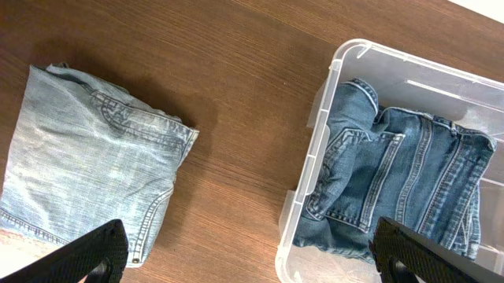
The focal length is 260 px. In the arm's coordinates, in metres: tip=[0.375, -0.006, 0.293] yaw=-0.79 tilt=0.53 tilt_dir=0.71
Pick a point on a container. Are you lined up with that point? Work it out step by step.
Container: at (419, 85)
Going straight down, the gripper lands at: (244, 177)
Offset right in the image ~ 0.213 m
Offset up in the image ~ 0.120 m
Image right, in the arm's axes = (cos(yaw), sin(yaw)) = (cos(-0.79), sin(-0.79)) = (0.704, -0.710)
Image up, in the arm's axes = (-sin(yaw), cos(yaw)) = (0.710, 0.704)
Move = offset right * image right + offset up * image up = 0.213 * (0.704, -0.710) + 0.120 * (0.710, 0.704) = (0.235, -0.067) m
Goal = tip + move = (0.375, -0.006) + (0.235, -0.067) = (0.610, -0.073) m
Length of the move = sqrt(0.235**2 + (-0.067)**2) = 0.244 m
Lined up (within 0.02 m)? 0.244 >= 0.02, so no
